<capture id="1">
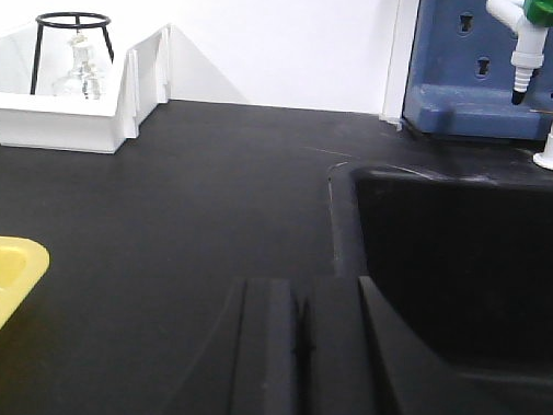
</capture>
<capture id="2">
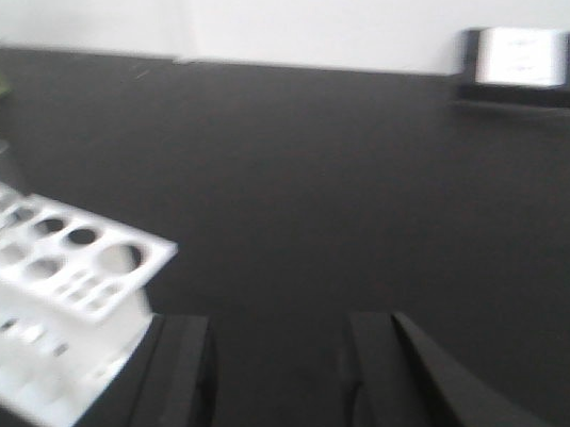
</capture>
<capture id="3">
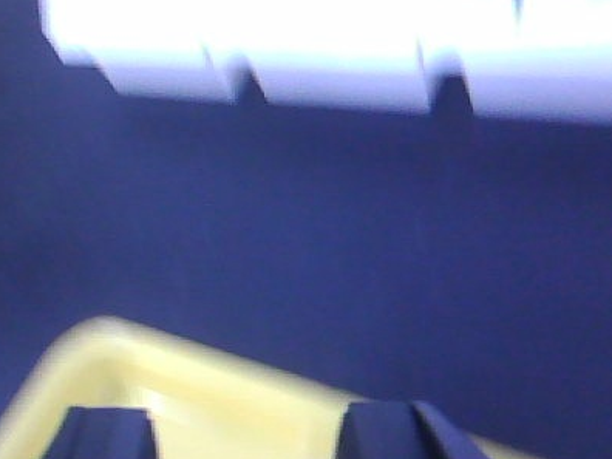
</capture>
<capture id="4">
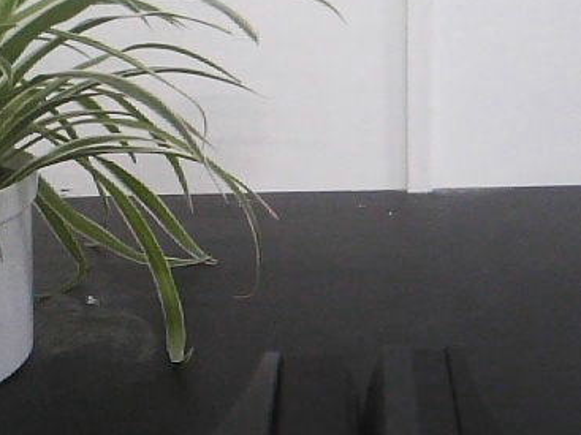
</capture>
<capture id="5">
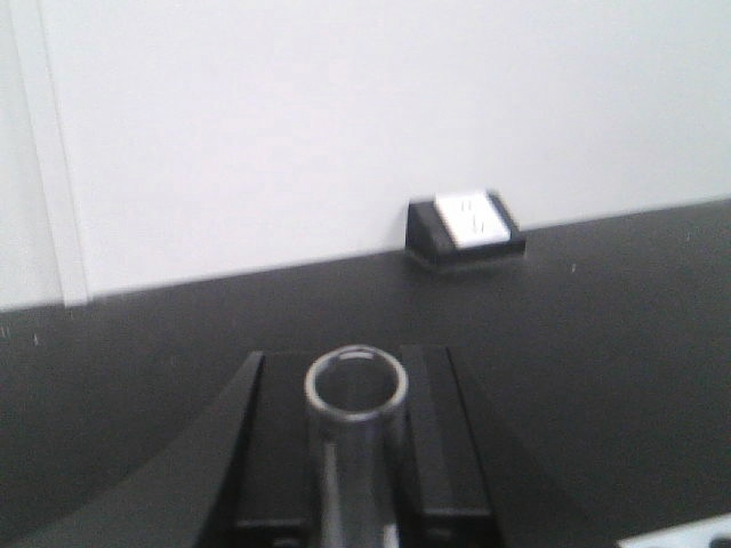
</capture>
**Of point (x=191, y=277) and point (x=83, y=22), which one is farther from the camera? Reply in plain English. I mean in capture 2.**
That's point (x=83, y=22).

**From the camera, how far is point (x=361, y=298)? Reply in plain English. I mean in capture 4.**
It's roughly 0.610 m from the lens.

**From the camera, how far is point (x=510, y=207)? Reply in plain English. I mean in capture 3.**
Roughly 0.410 m from the viewpoint.

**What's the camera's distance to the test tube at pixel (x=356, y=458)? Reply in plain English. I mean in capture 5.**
Estimated at 0.092 m.

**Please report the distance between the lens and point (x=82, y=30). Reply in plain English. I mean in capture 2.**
Its depth is about 0.915 m.

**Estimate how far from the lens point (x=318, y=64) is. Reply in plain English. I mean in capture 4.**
Its depth is about 0.833 m.

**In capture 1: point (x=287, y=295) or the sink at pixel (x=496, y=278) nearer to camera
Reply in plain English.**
Point (x=287, y=295) is closer to the camera.

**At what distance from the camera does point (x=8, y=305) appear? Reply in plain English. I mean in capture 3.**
Maybe 0.505 m.

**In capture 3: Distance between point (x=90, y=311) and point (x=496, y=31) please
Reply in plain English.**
Just about 0.288 m.

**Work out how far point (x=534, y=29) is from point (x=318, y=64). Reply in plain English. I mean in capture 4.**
Roughly 0.231 m in a straight line.

